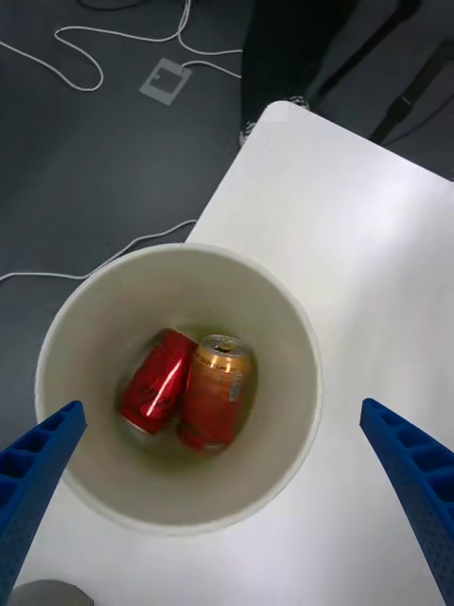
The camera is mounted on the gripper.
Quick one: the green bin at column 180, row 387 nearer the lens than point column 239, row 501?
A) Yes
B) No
B)

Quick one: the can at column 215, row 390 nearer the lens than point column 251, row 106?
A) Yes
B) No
A)

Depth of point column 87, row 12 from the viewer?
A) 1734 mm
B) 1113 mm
A)

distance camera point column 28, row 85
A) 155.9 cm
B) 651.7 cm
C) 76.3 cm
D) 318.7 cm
A)

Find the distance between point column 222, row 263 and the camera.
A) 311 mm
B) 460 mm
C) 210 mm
A)

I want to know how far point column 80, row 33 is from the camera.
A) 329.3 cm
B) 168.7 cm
B)

